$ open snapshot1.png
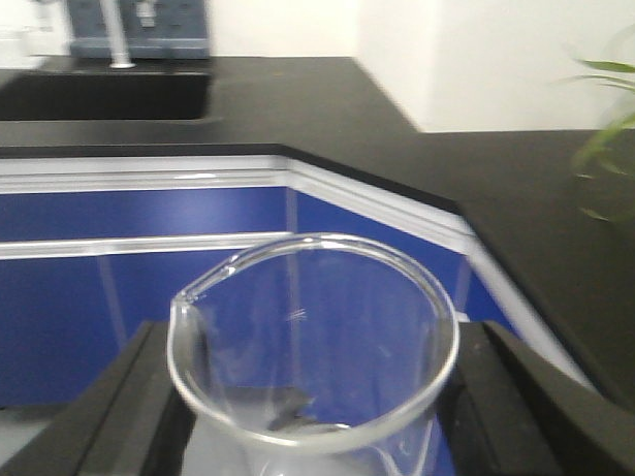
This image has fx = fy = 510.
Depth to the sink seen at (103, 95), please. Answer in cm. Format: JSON {"result_cm": 139.4}
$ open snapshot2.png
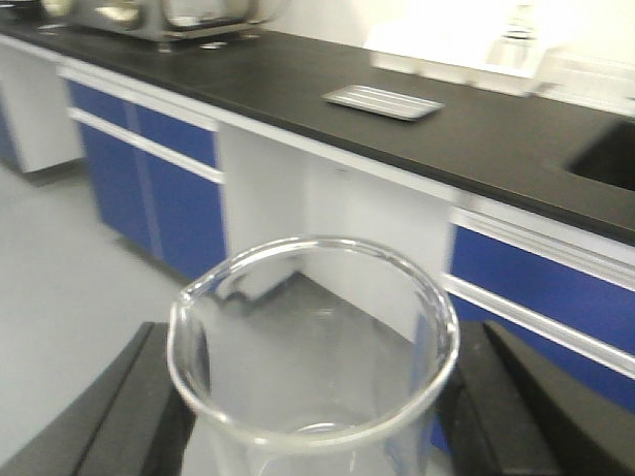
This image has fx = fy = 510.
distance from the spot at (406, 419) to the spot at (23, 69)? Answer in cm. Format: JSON {"result_cm": 251.0}
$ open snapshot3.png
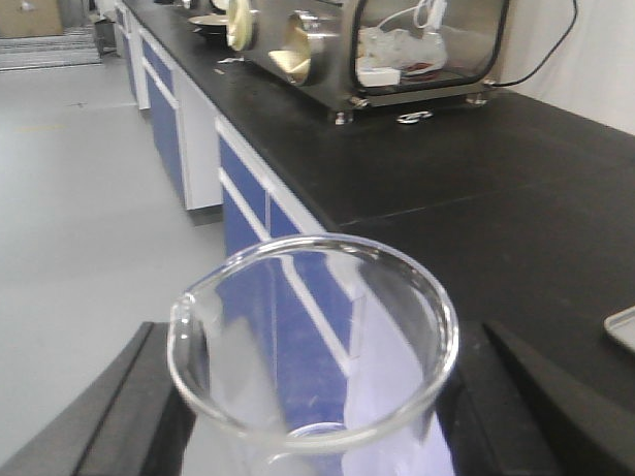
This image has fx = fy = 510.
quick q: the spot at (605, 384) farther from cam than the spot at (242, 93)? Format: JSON {"result": false}
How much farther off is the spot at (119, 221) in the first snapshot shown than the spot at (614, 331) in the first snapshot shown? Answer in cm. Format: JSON {"result_cm": 49.8}
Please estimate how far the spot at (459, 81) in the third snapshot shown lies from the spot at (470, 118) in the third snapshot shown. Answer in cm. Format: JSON {"result_cm": 9.3}
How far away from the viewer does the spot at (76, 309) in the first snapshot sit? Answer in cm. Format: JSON {"result_cm": 113.1}
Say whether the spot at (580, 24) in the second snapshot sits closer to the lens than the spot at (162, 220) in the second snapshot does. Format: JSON {"result": true}
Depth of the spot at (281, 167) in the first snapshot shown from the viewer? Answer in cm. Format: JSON {"result_cm": 99.4}
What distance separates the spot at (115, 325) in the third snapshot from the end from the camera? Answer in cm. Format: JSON {"result_cm": 116.7}
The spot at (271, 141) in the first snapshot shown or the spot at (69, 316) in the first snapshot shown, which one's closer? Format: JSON {"result": "spot at (271, 141) in the first snapshot shown"}
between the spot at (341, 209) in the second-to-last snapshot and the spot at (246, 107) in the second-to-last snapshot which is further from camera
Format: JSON {"result": "spot at (341, 209) in the second-to-last snapshot"}
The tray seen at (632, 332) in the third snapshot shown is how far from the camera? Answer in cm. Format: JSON {"result_cm": 54.0}
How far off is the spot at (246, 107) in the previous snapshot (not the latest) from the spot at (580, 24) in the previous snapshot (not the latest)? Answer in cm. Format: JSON {"result_cm": 87.2}
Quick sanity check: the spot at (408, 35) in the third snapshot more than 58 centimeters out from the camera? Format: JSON {"result": true}
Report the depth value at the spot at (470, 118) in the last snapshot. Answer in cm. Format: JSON {"result_cm": 113.7}
